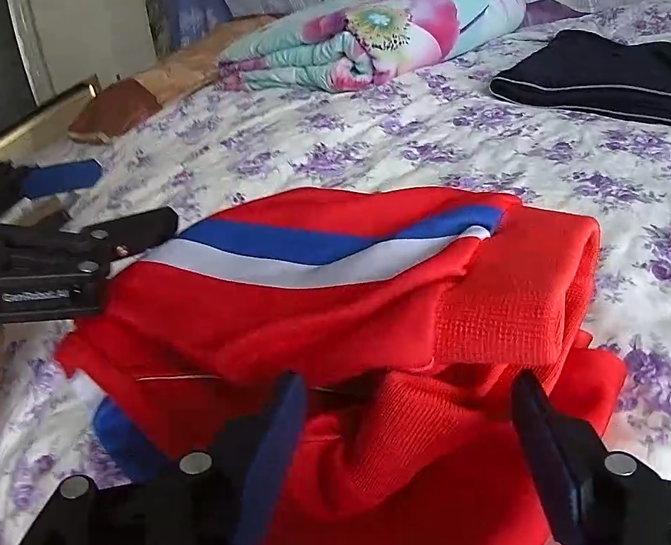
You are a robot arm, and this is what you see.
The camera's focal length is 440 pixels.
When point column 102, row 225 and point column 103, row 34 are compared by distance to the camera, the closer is point column 102, row 225.
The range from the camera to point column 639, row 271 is nineteen centimetres.
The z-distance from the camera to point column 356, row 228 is eighteen centimetres.
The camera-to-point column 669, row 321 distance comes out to sixteen centimetres.
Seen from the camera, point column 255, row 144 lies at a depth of forty-five centimetres.
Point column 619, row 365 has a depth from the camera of fourteen centimetres.
